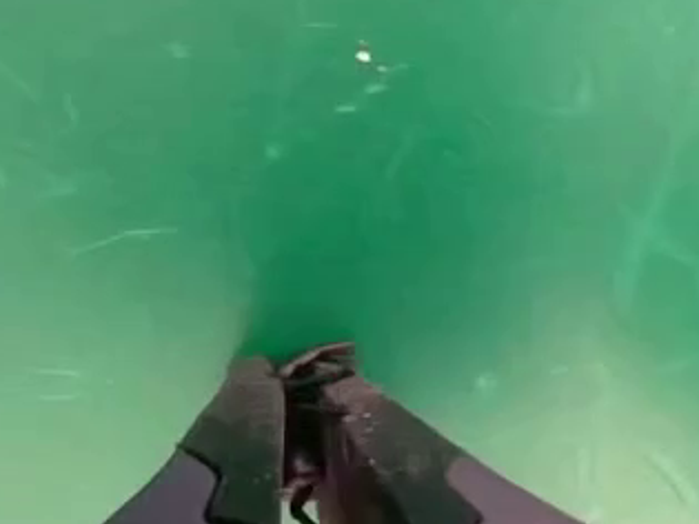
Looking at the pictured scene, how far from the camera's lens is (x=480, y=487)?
0.07m

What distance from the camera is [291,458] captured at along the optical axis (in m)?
0.09

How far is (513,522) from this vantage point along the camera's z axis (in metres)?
0.06

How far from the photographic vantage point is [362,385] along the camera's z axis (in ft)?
0.31

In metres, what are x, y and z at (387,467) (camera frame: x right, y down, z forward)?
(0.004, 0.020, 0.072)

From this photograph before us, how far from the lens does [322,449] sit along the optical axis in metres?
0.09

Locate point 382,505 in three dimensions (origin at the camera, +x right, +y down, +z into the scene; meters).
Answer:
(0.003, 0.023, 0.069)

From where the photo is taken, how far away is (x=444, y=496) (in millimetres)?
67

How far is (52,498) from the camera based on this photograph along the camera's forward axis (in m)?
0.10

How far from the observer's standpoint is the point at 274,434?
3.07 inches

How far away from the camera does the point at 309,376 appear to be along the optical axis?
9.2cm

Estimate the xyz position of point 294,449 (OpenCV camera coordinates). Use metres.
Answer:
(-0.007, 0.024, 0.093)
